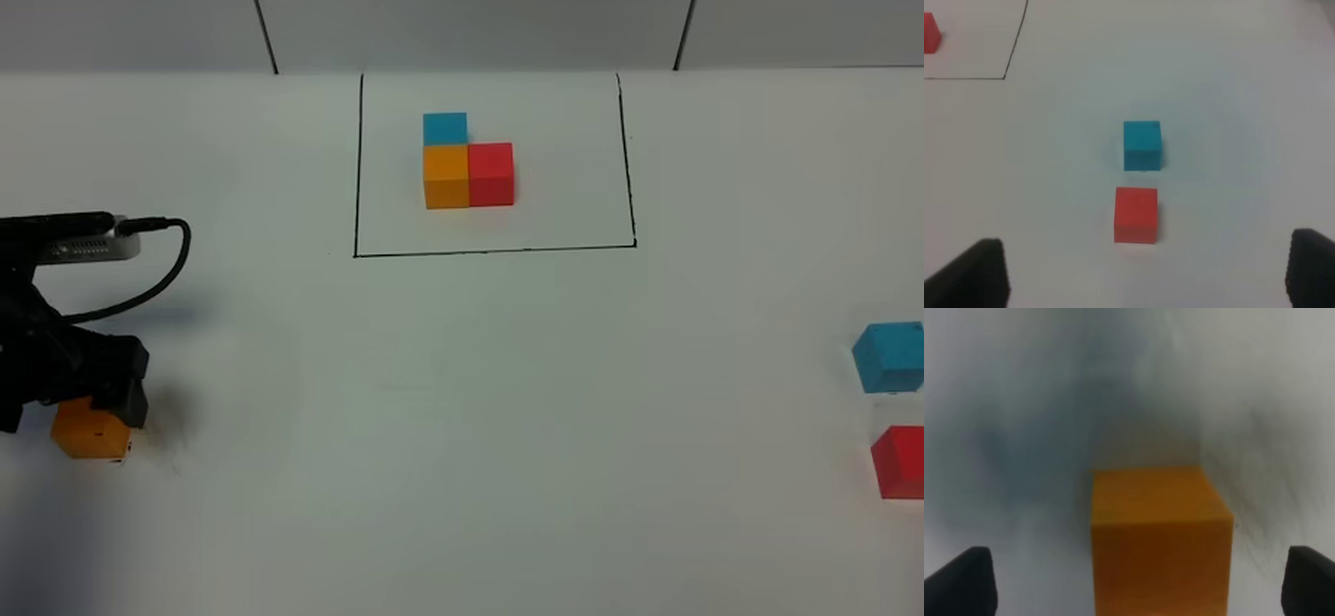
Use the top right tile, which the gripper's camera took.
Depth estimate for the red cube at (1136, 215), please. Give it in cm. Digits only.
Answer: 32.9
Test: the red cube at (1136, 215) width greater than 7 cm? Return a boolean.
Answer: False
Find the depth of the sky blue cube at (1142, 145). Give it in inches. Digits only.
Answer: 15.2
